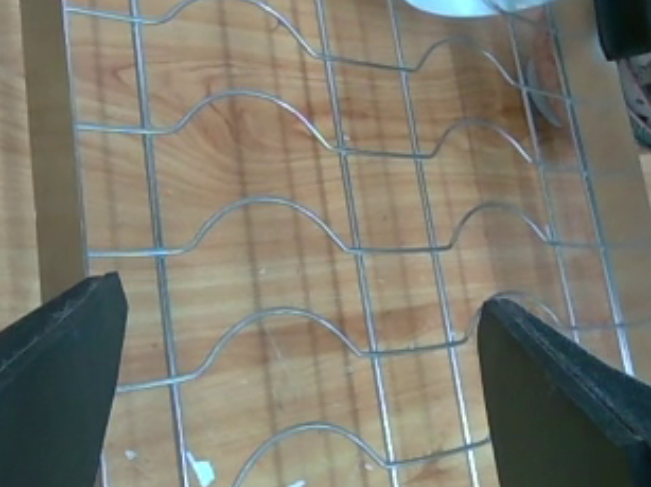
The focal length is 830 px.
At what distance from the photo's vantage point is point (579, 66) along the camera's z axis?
1.400 ft

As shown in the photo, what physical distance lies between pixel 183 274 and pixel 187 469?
0.228 ft

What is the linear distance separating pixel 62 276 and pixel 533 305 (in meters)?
0.27

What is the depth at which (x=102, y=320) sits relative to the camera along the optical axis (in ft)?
0.44

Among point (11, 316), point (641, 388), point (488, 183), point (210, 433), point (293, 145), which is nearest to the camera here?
point (641, 388)

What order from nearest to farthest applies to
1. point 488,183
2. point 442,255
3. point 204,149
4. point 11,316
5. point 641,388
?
1. point 641,388
2. point 11,316
3. point 204,149
4. point 442,255
5. point 488,183

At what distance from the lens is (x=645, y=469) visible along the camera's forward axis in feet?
0.26

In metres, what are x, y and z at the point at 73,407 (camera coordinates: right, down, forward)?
(-0.036, 0.024, 0.119)

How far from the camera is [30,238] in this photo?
0.27m

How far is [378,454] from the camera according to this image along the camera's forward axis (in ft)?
1.15

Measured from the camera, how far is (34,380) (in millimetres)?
102

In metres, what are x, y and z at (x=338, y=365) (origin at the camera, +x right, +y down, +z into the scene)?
(0.005, 0.050, 0.345)

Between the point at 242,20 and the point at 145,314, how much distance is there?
139 millimetres

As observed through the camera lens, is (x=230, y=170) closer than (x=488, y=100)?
Yes

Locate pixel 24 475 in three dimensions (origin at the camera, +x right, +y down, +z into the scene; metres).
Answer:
(-0.036, 0.028, 0.100)

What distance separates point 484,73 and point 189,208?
218 mm

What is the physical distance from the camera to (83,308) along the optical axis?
12.7 centimetres

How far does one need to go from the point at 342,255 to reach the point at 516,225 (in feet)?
0.42

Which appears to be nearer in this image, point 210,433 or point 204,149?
point 210,433

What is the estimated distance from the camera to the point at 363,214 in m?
0.37

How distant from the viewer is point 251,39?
35.5 cm

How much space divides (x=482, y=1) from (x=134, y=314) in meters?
0.22
